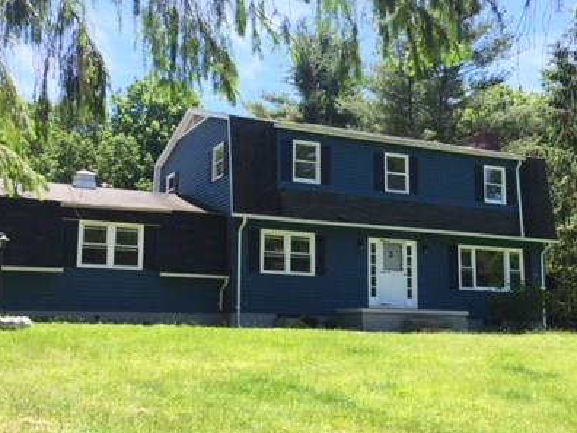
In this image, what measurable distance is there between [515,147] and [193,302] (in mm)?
18083

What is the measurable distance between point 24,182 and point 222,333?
6.30 meters

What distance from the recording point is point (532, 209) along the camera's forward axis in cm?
2217

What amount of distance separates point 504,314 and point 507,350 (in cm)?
832

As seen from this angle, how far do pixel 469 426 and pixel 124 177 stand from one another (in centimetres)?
3696

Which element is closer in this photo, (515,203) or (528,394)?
(528,394)

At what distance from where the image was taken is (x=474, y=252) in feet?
70.6

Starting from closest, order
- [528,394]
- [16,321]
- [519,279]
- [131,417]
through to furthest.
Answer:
[131,417] < [528,394] < [16,321] < [519,279]

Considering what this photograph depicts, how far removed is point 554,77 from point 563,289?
7149 millimetres

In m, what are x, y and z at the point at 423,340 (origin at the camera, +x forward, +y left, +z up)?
(13.95, -2.42, -2.23)

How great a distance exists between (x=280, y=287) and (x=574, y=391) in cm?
1064

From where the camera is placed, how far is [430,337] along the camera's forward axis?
14.7 metres

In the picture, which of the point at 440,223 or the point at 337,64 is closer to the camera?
the point at 337,64

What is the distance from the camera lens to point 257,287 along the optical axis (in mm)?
18765

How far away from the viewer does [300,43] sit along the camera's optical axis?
18.6ft

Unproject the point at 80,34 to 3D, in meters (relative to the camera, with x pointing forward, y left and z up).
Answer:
(5.87, 1.55, 1.36)

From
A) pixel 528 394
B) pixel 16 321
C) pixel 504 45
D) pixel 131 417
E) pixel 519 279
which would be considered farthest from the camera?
pixel 519 279

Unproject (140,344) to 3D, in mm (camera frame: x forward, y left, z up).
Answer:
(11498, 2179, -1891)

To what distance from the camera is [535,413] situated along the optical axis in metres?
7.62

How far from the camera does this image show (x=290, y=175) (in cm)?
1927

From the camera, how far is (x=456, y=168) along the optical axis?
21.5m

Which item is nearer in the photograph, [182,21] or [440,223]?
[182,21]

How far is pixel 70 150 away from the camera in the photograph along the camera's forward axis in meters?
41.6
